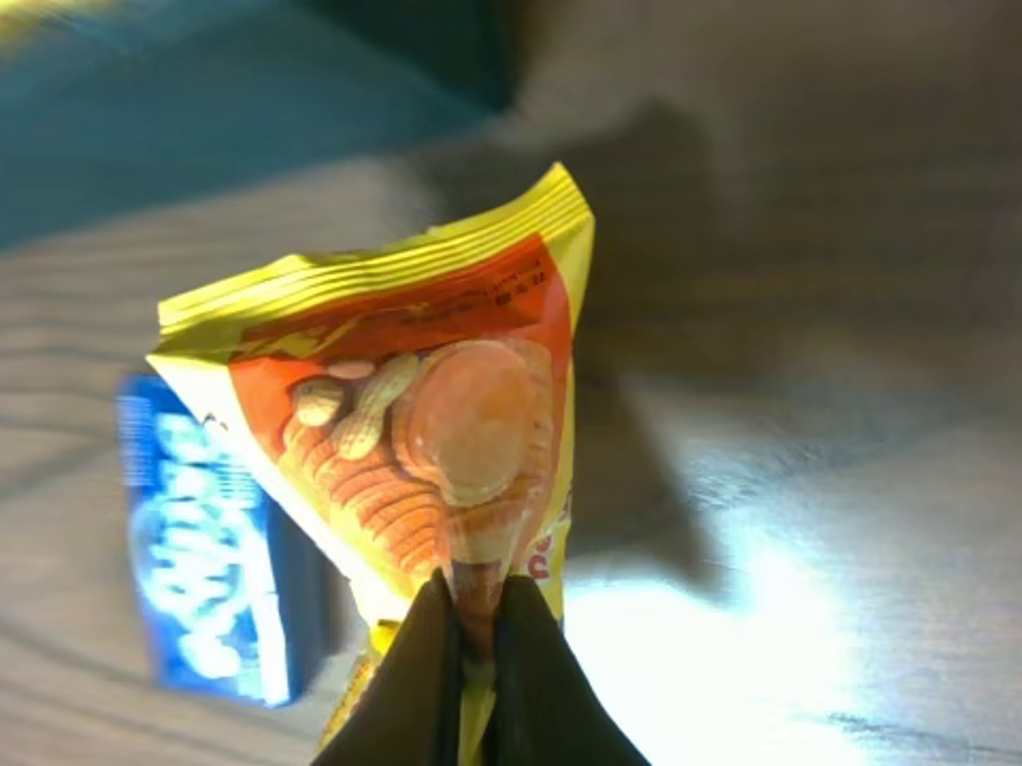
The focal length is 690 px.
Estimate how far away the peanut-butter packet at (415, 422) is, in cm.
9.5
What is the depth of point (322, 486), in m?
0.092
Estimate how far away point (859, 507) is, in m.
0.124
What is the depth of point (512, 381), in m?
0.090
